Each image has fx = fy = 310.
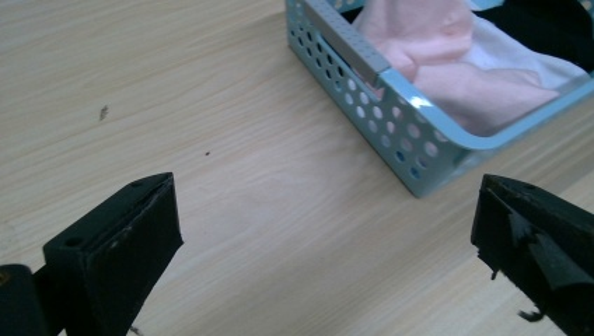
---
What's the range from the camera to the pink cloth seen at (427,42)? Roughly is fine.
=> 23 cm
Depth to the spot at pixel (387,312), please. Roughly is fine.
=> 18 cm
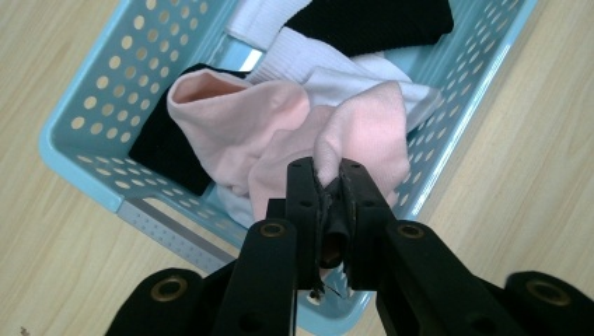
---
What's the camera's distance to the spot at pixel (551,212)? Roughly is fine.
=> 24 cm
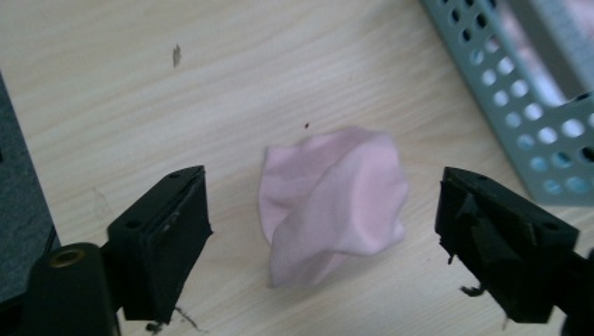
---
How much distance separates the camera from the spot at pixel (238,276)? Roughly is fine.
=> 19 cm
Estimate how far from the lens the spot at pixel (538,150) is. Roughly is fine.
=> 17 cm
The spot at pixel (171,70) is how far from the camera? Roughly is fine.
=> 21 cm
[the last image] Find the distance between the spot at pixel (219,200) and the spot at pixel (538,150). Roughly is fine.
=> 19 cm
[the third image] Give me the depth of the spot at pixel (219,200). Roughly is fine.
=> 19 cm
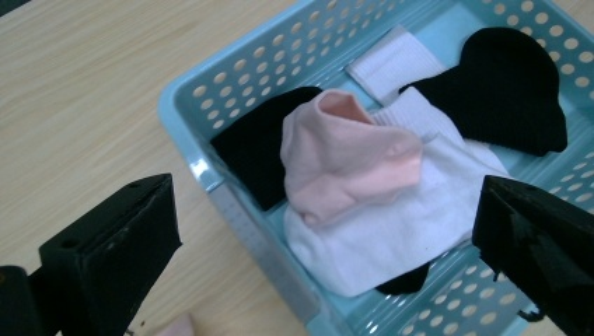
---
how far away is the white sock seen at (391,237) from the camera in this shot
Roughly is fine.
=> 22 cm
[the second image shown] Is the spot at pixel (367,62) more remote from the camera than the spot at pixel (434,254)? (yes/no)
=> yes
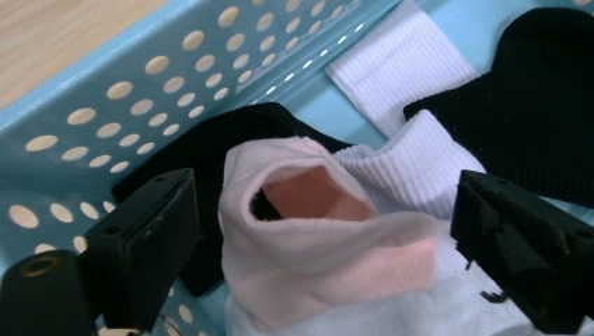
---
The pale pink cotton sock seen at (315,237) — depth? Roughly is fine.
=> 9 cm
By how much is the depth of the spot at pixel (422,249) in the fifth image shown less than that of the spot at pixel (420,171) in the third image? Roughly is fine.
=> 8 cm
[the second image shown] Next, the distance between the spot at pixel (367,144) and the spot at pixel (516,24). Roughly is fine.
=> 12 cm
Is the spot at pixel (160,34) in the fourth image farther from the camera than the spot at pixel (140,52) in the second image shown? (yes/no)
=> yes
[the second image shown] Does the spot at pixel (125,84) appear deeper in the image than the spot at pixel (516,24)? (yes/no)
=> yes
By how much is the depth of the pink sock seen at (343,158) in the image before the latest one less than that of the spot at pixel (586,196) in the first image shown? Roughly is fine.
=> 4 cm
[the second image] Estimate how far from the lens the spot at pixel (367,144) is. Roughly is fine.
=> 13 cm
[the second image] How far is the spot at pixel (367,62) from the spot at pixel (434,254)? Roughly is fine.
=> 20 cm
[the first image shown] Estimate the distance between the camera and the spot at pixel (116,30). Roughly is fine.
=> 31 cm
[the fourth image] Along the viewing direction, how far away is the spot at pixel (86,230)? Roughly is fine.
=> 6 cm
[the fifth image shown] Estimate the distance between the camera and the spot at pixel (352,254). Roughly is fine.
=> 11 cm
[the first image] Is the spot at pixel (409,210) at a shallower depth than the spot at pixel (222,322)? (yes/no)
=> no
